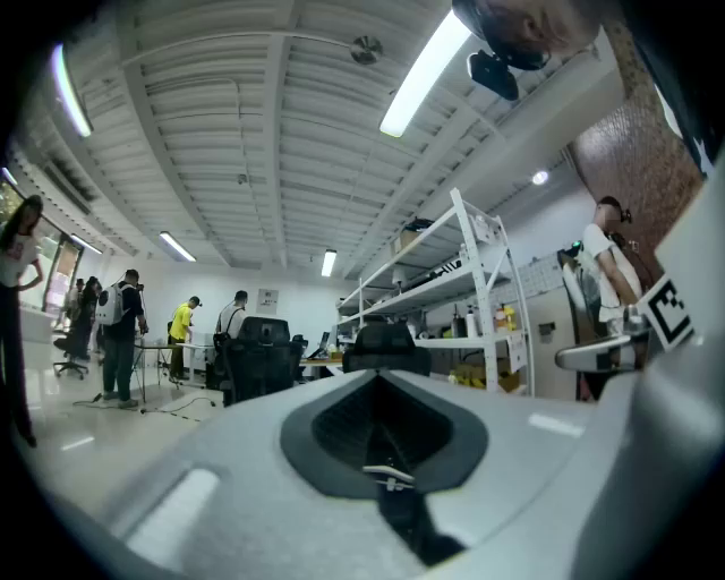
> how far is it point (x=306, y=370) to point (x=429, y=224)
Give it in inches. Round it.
154 in
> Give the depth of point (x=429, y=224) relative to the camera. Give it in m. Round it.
1.61 m
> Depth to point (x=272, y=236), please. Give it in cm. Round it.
284 cm
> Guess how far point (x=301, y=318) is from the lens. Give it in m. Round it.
3.72 m
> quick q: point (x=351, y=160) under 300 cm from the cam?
Yes
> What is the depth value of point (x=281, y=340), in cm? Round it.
102 cm
